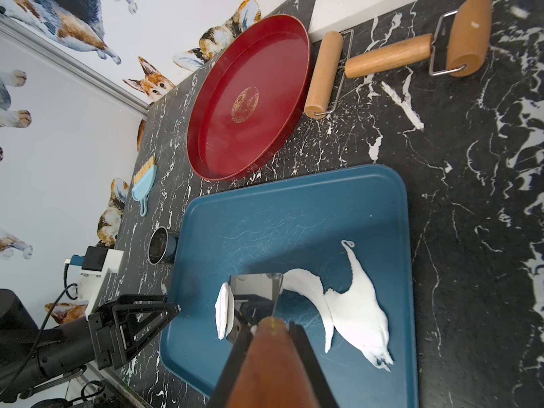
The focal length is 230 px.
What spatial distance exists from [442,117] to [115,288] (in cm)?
75.0

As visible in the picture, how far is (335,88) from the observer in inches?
12.52

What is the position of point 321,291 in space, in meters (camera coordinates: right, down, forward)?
(0.054, 0.089, 0.249)

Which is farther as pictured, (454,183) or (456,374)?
(454,183)

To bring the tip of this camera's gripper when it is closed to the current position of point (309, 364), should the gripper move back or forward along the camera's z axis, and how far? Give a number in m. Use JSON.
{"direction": "back", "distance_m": 0.026}

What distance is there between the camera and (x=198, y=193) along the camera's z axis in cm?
47.0

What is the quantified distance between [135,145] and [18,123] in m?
0.28

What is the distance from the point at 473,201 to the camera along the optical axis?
195 mm

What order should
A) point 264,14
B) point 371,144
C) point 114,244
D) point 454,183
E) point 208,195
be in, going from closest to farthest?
point 454,183, point 371,144, point 208,195, point 264,14, point 114,244

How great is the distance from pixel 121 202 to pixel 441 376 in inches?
34.69

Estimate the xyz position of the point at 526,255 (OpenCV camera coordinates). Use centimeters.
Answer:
(18.8, 3.6, 16.8)

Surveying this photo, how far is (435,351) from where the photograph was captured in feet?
0.60

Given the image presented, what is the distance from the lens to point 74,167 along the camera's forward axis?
0.68 meters

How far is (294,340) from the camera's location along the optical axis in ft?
0.26

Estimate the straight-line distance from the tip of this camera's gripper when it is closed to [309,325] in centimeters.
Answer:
17.5

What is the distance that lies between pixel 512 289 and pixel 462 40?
200 millimetres

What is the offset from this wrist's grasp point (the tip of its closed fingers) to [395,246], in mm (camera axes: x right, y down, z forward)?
(117, -14, 123)

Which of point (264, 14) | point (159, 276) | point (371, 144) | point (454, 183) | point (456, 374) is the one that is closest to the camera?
point (456, 374)

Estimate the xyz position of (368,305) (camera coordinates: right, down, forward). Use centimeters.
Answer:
(9.2, 9.0, 21.5)

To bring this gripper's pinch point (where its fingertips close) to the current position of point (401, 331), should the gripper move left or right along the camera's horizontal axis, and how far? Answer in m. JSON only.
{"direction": "right", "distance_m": 0.113}

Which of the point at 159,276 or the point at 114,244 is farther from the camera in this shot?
the point at 114,244

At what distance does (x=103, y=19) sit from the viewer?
22.19 inches

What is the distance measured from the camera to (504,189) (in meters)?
0.18

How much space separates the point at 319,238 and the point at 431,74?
193 mm

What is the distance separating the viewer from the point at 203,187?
0.46 m

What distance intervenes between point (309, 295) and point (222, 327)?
0.351 ft

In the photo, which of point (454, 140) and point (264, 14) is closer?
point (454, 140)
